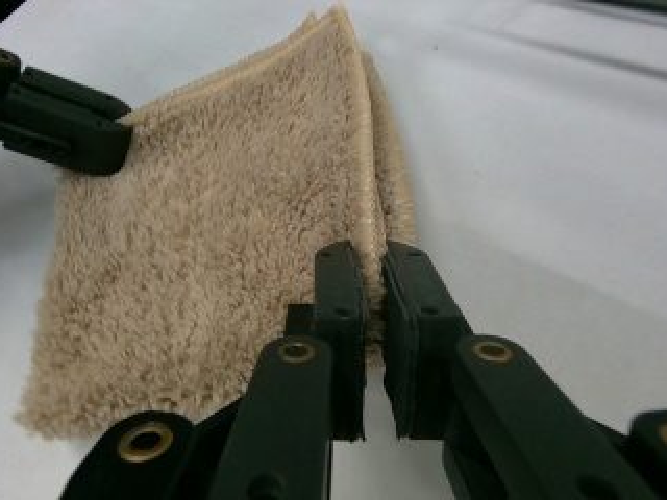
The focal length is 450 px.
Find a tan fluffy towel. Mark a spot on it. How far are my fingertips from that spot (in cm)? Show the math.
Where the fingertips would meet: pixel (364, 276), depth ≈ 11.2 cm
Tan fluffy towel: pixel (259, 178), depth ≈ 16.4 cm
Forward = object depth − fingertip depth = 16.4 − 11.2 = 5.2 cm
Right of the fingertips ≈ -3.4 cm
Down from the fingertips ≈ -3.2 cm
Total distance = √(forward² + right² + down²) = √(5.2² + (-3.4)² + (-3.2)²) = 7.0 cm
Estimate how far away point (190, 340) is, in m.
0.131
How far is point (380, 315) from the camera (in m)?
0.092
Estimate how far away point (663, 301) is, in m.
0.110
